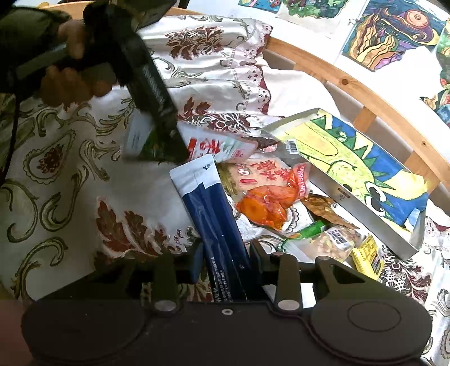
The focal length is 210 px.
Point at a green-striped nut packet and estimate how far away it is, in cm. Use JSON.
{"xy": [332, 239], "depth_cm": 17.4}
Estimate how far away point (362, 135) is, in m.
0.431
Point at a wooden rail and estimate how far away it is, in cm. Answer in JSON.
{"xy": [351, 84], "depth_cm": 45.6}
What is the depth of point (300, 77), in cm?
50.1
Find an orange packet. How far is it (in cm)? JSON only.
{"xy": [267, 203], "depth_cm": 21.7}
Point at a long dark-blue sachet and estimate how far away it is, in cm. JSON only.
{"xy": [216, 214], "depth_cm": 15.2}
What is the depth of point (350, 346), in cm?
3.5
